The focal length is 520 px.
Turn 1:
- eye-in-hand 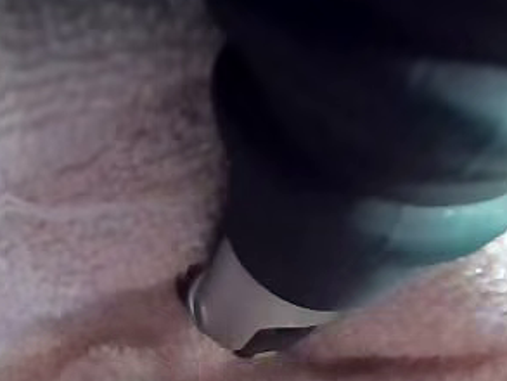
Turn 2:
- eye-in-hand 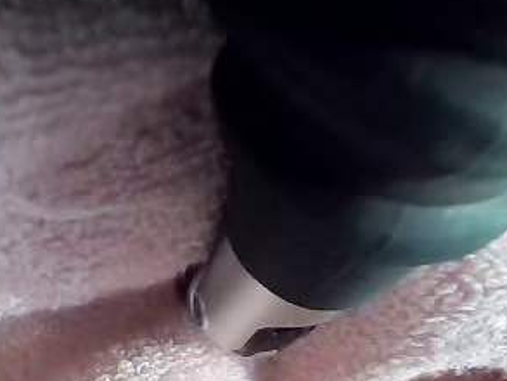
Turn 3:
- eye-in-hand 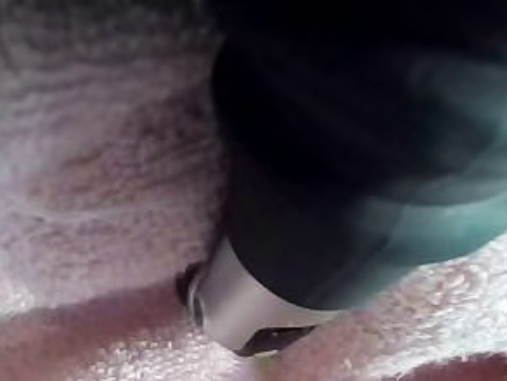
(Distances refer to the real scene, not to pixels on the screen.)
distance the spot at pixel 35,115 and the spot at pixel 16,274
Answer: Close to 2.7cm.
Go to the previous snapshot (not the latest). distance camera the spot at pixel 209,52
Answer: I'd say 8.1cm.
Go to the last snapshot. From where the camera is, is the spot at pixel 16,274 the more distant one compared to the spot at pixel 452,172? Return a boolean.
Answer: True
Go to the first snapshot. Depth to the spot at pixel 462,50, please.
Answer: 5.5cm from the camera.
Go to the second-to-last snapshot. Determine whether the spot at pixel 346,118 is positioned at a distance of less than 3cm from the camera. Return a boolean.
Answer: False
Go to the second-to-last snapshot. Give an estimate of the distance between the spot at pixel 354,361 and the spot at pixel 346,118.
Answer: Looks like 4.4cm.
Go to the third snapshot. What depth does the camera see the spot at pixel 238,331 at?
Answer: I'd say 8.1cm.
